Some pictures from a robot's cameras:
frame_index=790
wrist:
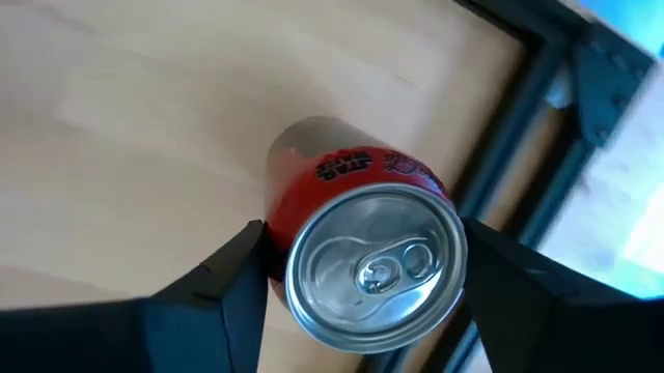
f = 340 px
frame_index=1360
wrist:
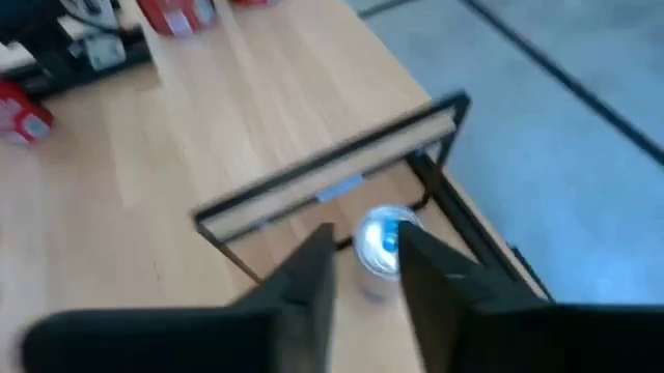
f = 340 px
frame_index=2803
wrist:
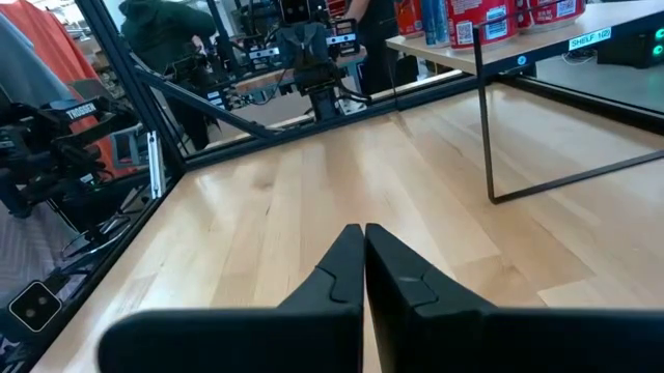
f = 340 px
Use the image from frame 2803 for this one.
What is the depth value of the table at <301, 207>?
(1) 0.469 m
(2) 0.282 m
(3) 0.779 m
(1)
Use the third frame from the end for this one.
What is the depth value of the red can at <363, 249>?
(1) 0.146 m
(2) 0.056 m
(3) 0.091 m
(3)
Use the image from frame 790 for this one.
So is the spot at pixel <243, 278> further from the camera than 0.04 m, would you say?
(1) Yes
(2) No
(1)
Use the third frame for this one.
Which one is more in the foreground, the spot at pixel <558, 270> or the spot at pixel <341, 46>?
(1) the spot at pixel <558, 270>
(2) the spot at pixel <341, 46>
(1)
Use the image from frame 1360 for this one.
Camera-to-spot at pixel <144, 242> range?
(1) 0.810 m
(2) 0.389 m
(2)
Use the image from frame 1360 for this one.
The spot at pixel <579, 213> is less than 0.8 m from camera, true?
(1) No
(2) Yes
(1)
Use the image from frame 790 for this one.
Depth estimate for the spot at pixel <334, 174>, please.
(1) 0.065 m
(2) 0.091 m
(2)
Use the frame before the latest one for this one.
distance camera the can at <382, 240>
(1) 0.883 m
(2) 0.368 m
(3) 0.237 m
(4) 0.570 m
(3)
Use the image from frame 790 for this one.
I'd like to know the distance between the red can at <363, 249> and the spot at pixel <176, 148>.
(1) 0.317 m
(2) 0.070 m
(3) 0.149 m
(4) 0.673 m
(3)
